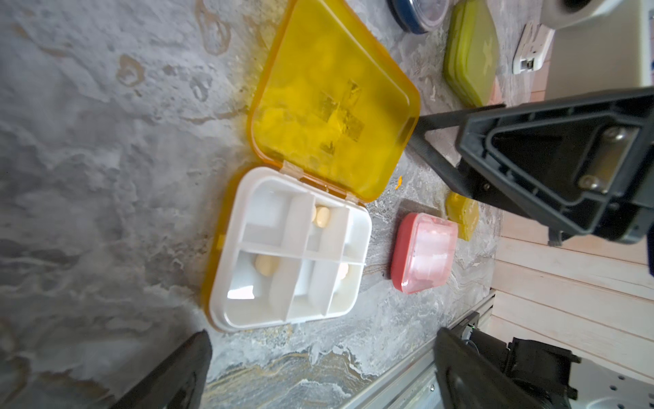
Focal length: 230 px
Horizontal side of the fingertips where the white tray located at [303, 294] appears: left
The answer for where the glossy yellow pillbox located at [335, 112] is vertically in the image relative to the white tray located at [303, 294] is up.
